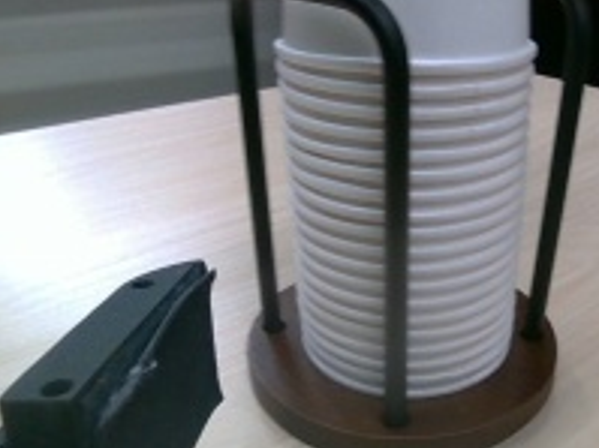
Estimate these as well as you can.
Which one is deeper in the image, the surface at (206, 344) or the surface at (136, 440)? The surface at (206, 344)
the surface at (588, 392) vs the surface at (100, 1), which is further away The surface at (100, 1)
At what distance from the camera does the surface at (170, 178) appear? ~40.0cm
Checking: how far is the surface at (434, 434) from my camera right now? ~17.9cm
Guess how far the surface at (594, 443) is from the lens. ~18.5cm
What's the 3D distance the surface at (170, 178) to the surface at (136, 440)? ~33.4cm
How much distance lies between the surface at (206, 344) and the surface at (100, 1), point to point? ~163.3cm
